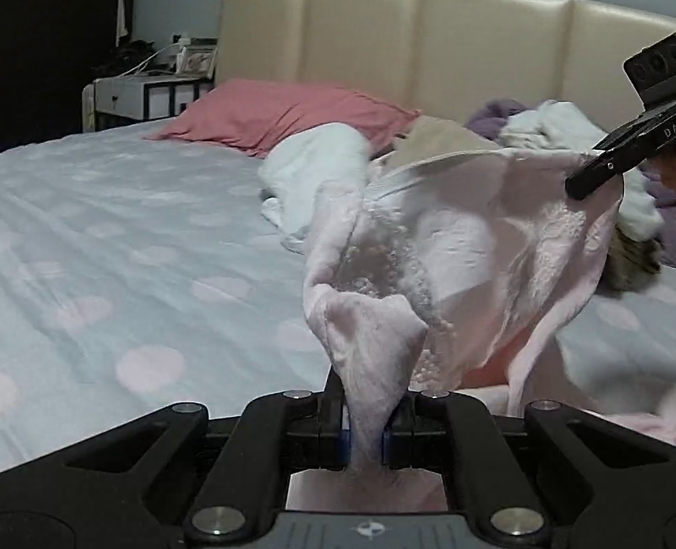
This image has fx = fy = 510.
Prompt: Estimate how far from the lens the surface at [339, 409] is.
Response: Approximately 10.6 centimeters.

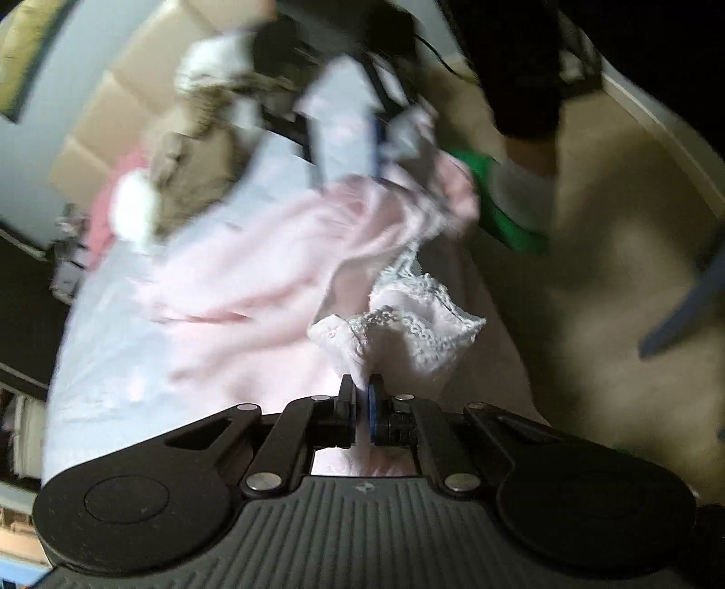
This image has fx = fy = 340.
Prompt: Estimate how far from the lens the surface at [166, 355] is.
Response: Approximately 41.8 centimeters.

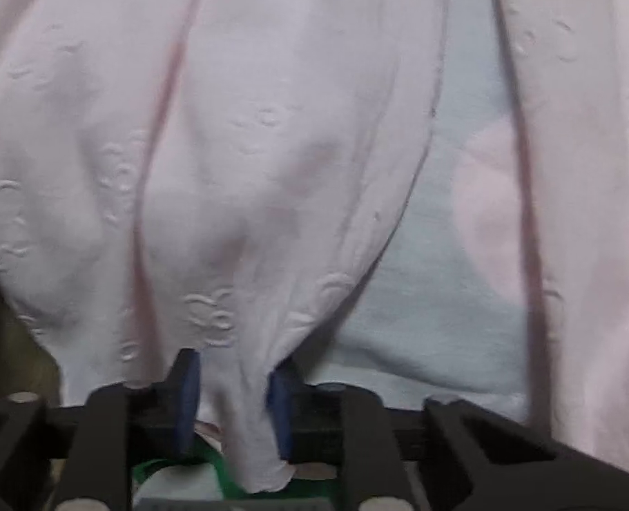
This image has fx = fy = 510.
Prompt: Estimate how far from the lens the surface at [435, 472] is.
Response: Approximately 8.2 centimeters.

